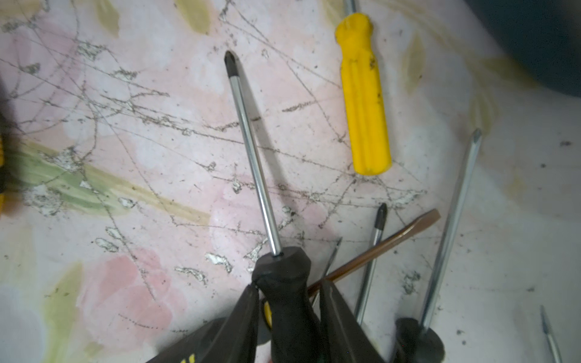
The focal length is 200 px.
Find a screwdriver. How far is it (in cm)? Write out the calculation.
Position in the image: (360, 71)
Opposite edges: (343, 89), (380, 84)
Size in pixels = sqrt((380 - 343)**2 + (89 - 84)**2) = 37 px
True size ~ 1.6 cm
Depth = focal length * true size / size in pixels = 200 * 1.6 / 37 = 8.6 cm
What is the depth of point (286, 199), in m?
0.116
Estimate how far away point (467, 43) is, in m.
0.100
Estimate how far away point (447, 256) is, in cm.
11.0
